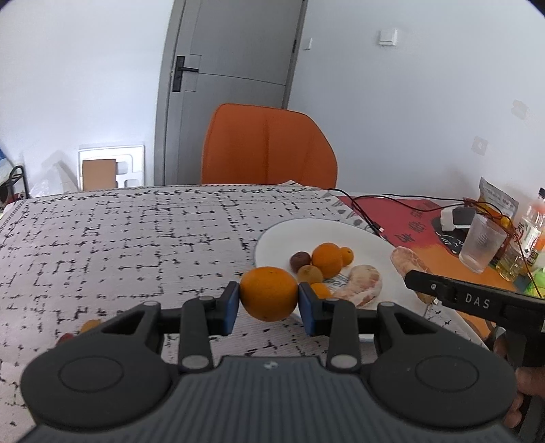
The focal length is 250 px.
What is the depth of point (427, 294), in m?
0.176
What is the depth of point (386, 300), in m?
0.269
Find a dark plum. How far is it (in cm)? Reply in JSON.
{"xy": [300, 261], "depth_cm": 28.6}
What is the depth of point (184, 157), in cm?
155.3
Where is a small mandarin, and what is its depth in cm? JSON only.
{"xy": [346, 256], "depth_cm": 31.2}
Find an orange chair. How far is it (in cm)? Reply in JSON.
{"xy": [269, 150], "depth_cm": 79.7}
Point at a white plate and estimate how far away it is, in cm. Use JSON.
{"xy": [307, 235], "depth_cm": 33.3}
